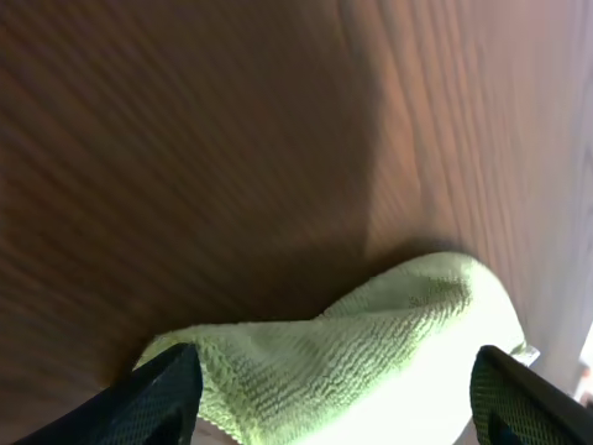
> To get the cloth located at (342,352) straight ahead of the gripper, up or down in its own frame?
Down.
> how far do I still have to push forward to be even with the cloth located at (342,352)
0.031 meters.
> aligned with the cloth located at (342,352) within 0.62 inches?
No.
